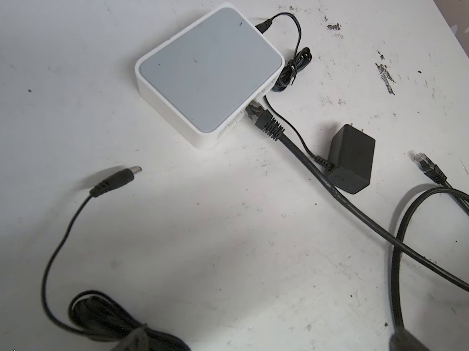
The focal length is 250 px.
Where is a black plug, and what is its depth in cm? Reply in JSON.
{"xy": [124, 175], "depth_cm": 15.5}
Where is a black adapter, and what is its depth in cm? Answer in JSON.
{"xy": [351, 152], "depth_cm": 22.0}
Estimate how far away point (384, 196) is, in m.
0.260
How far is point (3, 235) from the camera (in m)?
0.131
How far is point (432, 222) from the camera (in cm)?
27.7
